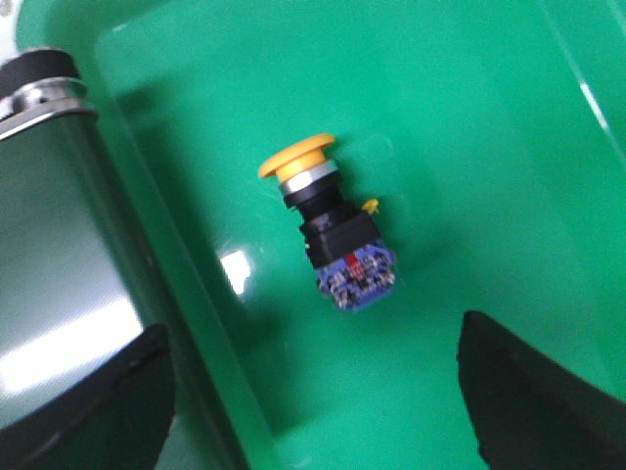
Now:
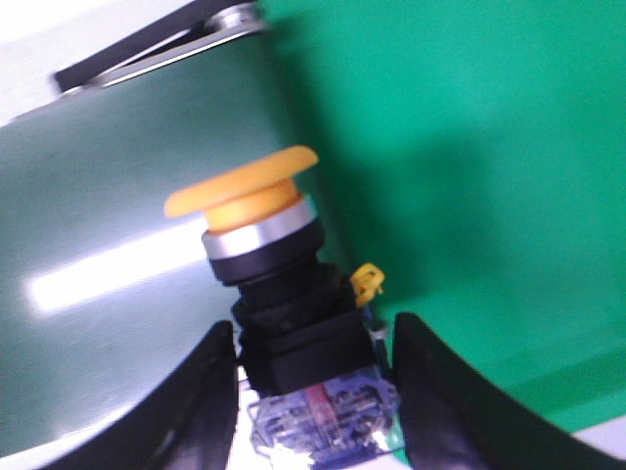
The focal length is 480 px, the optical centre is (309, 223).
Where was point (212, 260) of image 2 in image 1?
moved
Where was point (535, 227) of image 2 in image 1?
[451, 304]
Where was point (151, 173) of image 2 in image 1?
out of view
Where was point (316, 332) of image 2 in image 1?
moved
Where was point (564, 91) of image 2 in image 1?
[461, 141]
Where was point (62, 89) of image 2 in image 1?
out of view
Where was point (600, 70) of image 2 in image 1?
[498, 113]
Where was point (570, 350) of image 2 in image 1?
hidden
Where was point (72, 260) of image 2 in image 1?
out of view
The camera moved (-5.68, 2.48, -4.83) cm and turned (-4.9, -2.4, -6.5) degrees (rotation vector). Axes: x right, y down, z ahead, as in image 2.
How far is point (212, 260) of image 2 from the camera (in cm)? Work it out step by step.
In image 1: it moved, so can't triangulate
Depth by eye ≈ 10.8 cm
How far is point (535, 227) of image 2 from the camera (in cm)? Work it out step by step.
In image 1: (451, 304)
Lens distortion: small
Without the rotation = (451, 304) rotated by (4.9, 2.4, 6.5) degrees = (463, 280)
Shift in x = 463 - 535 = -72 px
Pixels from centre = 463 - 309 = 154 px
Depth = (focal length * move right - pixels from centre * move ahead) / shift = (480 * (-5.68) - 154 * (-4.83)) / (-72) = (-2726.4 - (-743.82)) / (-72) = -1982.58 / (-72) = 27.5 cm
